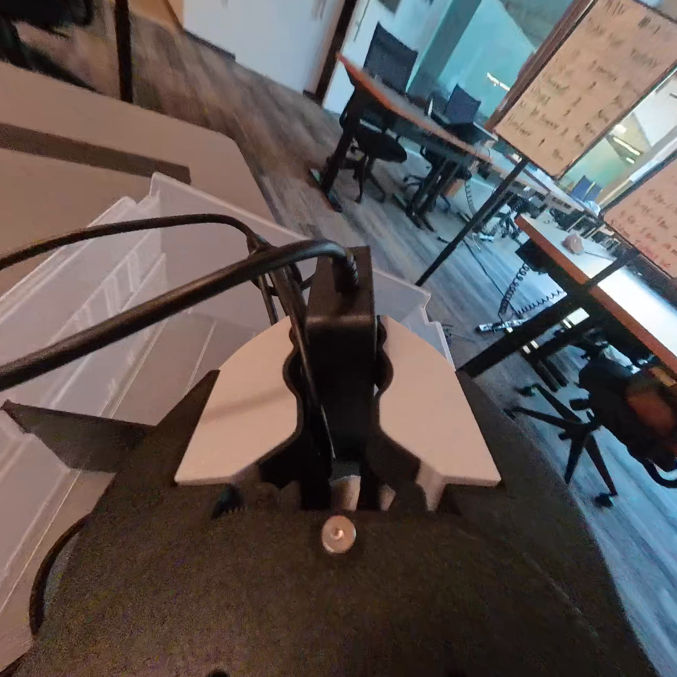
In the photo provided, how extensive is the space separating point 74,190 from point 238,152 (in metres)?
0.275

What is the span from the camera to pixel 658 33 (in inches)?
24.97

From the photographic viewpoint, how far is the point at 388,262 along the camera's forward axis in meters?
2.089

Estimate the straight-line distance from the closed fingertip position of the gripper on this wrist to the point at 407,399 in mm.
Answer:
70

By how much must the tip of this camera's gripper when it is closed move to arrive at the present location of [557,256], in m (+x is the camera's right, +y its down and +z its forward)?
(0.796, -0.289, 0.884)

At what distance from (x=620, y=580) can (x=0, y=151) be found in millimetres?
2208

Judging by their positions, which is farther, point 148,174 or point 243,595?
point 148,174

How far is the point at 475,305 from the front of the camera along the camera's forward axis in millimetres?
2311

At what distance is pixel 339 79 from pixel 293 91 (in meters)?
0.641

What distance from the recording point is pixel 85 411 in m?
0.158

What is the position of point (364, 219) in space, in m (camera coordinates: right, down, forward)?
(0.212, -0.989, 2.353)

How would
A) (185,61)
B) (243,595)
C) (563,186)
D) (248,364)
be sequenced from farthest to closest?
(563,186), (185,61), (248,364), (243,595)

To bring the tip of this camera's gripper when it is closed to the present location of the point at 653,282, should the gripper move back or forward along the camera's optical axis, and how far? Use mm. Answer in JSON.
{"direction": "forward", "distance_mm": 1494}

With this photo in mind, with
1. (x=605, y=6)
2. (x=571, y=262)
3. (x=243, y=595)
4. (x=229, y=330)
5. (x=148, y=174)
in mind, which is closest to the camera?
(x=243, y=595)

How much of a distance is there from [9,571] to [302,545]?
172 mm

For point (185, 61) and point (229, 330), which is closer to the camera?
point (229, 330)

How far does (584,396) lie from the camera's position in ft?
6.810

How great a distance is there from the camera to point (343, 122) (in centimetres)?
228.5

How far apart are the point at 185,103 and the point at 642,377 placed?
3.282 metres

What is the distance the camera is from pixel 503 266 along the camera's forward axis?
3262mm

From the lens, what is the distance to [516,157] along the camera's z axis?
3995 mm

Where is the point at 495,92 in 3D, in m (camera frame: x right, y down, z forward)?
(2.382, -3.716, 4.298)

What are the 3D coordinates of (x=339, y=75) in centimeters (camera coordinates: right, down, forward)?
(1.6, -348.9, 377.5)

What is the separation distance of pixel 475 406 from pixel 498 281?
10.831 ft

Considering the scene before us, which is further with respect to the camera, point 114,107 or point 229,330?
point 114,107

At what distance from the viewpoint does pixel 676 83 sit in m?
3.970

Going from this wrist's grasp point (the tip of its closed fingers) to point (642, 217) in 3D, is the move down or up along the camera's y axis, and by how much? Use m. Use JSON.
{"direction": "up", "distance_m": 0.284}
